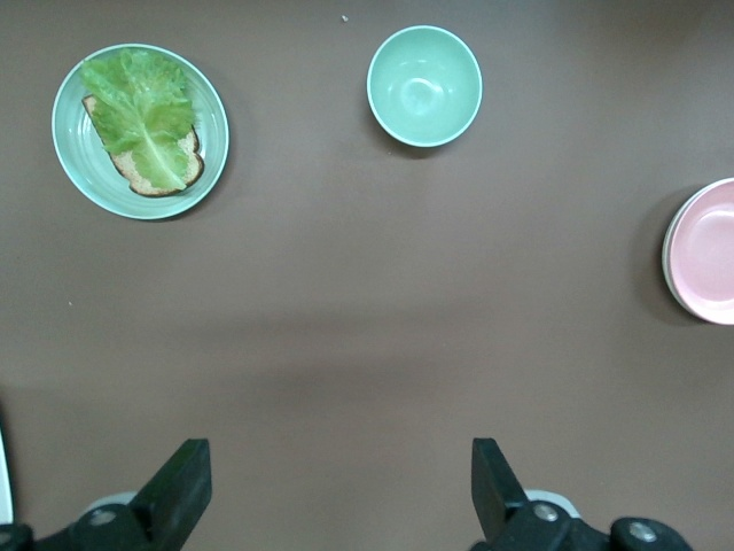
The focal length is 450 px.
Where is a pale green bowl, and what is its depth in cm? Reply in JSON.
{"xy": [423, 86], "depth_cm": 54.9}
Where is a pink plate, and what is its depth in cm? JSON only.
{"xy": [702, 250], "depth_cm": 61.4}
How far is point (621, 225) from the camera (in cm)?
60.7
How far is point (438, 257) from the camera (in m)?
0.59
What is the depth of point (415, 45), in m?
0.53
